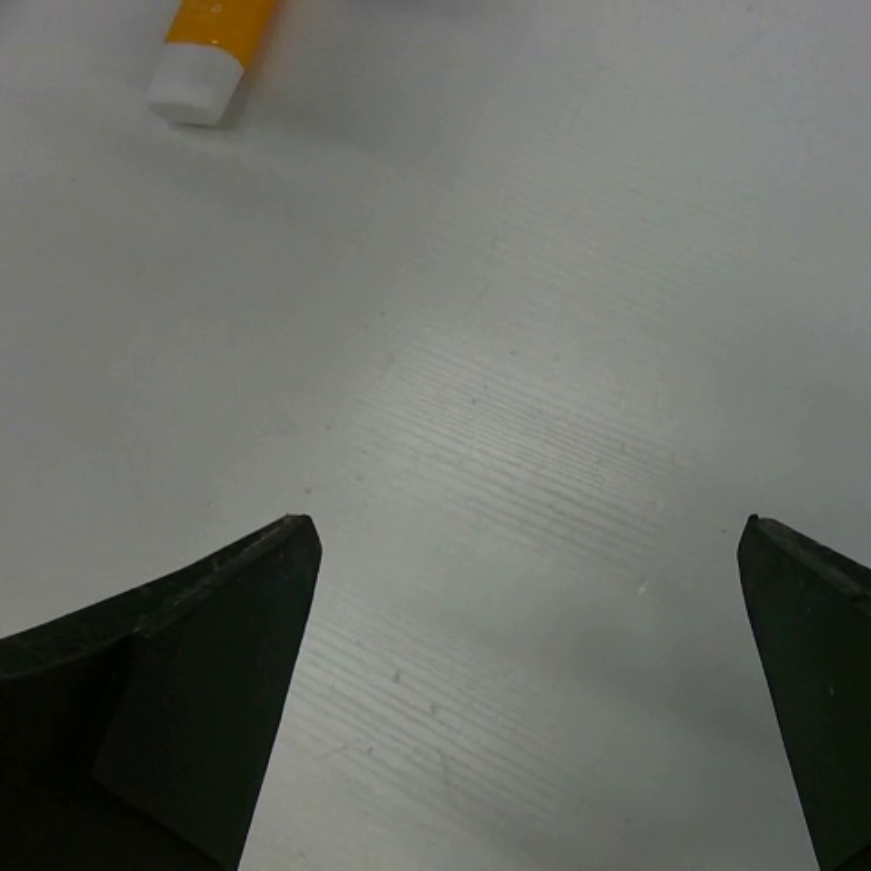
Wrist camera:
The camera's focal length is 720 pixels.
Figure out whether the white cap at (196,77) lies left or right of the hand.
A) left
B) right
A)
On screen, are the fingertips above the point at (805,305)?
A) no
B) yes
A)
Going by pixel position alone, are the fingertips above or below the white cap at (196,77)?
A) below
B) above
A)
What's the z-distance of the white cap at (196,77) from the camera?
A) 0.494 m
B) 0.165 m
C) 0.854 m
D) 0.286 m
D)
